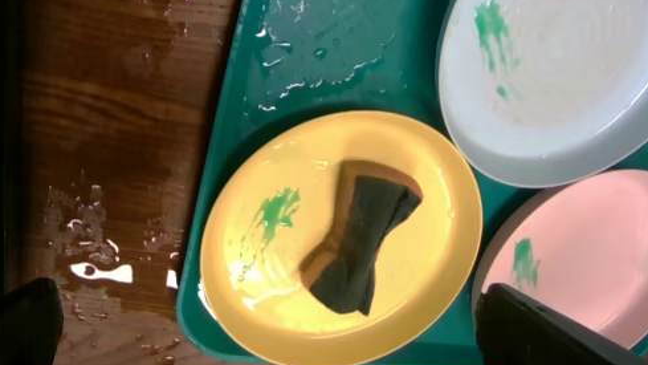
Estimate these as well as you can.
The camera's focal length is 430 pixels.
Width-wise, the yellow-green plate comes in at 0.186 m.
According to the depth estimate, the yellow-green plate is 0.278 m from the camera.
